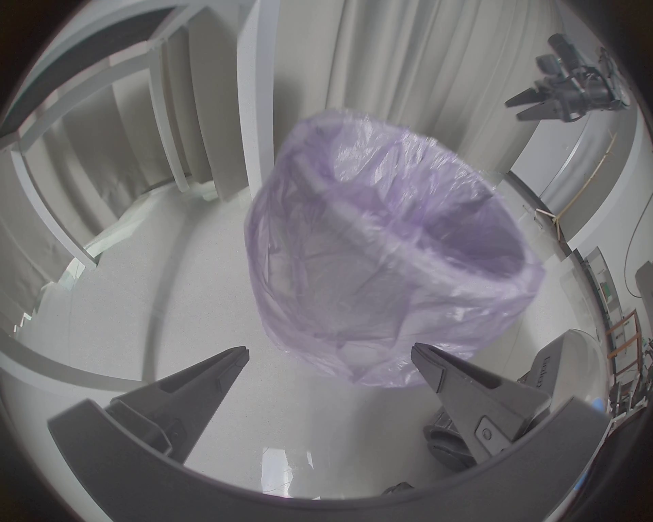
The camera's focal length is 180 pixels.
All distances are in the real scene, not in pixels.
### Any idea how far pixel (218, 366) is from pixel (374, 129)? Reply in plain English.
From pixel (218, 366) to pixel (374, 129) it is 10.4 inches.

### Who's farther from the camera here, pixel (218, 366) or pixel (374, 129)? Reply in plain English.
Looking at pixel (218, 366) and pixel (374, 129), the one further back is pixel (374, 129).

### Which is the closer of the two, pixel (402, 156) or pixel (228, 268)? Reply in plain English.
Between pixel (402, 156) and pixel (228, 268), the lens is nearest to pixel (402, 156).

